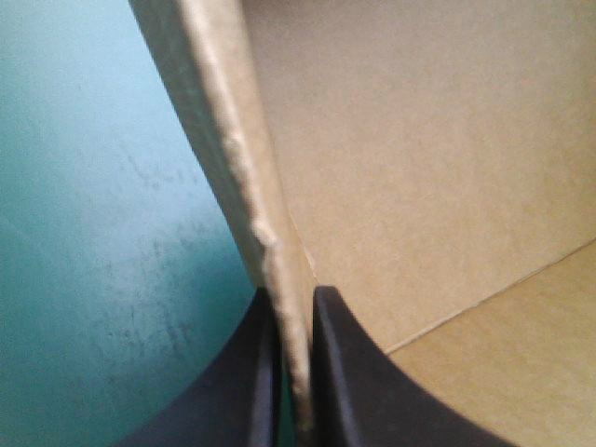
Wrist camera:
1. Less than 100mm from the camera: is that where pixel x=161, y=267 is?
no
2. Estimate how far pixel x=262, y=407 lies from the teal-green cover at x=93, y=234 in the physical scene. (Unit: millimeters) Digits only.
278
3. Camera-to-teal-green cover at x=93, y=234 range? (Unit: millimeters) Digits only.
313
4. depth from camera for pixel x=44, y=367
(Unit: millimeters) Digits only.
279
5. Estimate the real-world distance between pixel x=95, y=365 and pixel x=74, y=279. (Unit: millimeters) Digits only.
56
